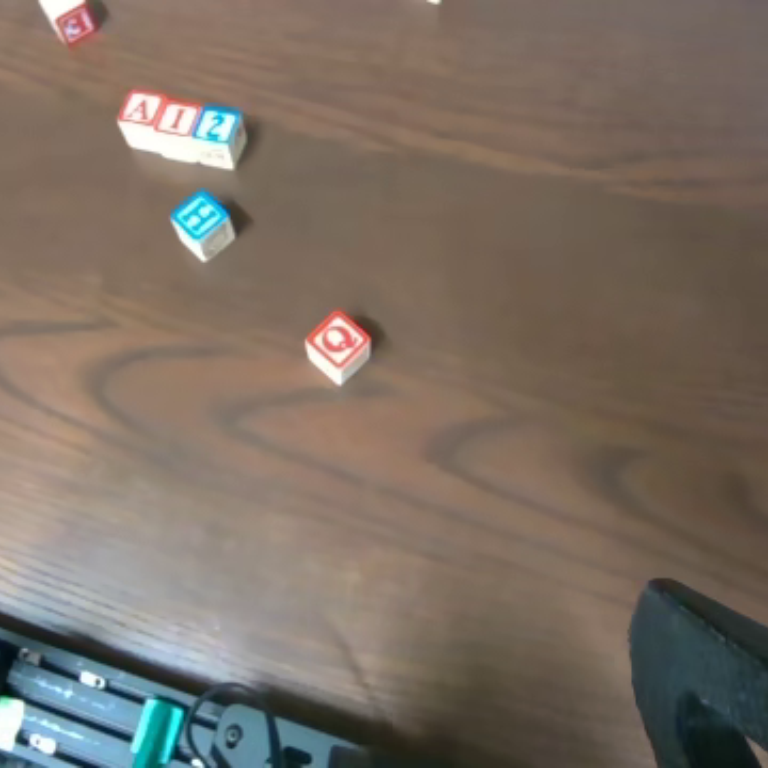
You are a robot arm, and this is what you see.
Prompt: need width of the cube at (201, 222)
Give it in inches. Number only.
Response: 1.4

